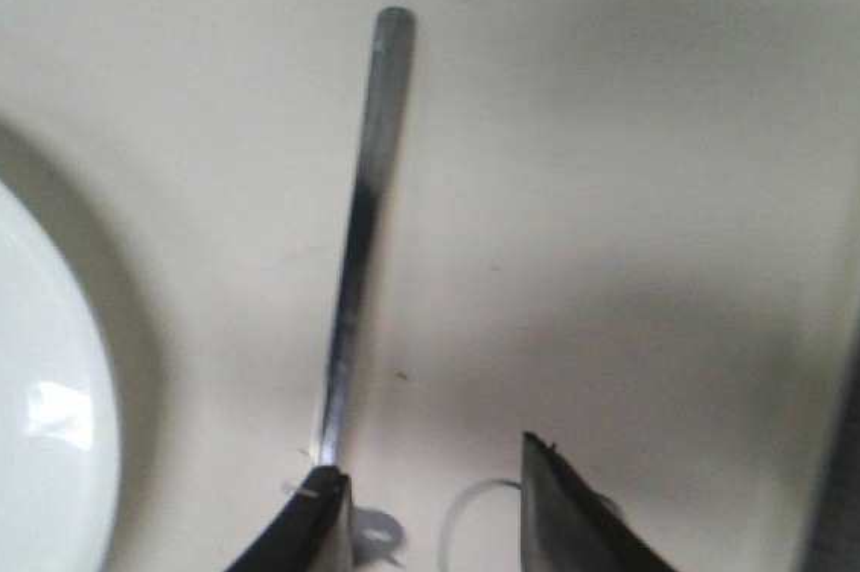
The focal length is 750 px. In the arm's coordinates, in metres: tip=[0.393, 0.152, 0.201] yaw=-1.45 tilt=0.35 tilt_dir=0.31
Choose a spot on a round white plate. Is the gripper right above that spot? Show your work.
Round white plate: pixel (29, 411)
Going straight down, the gripper lands at: (463, 431)
Offset right in the picture ≈ -0.108 m
Offset up in the picture ≈ 0.008 m
Picture right, in the arm's axes = (cos(yaw), sin(yaw)) = (cos(-1.45), sin(-1.45)) = (0.121, -0.993)
Picture up, in the arm's axes = (-sin(yaw), cos(yaw)) = (0.993, 0.121)
Move = offset right × picture right + offset up × picture up = -0.108 × (0.121, -0.993) + 0.008 × (0.993, 0.121) = (-0.005, 0.108) m
Target = tip + move = (0.393, 0.152) + (-0.005, 0.108) = (0.388, 0.260) m
Length of the move = √((-0.005)² + 0.108²) = 0.108 m
Lined up (within 0.02 m)? 0.108 ≥ 0.02, so no
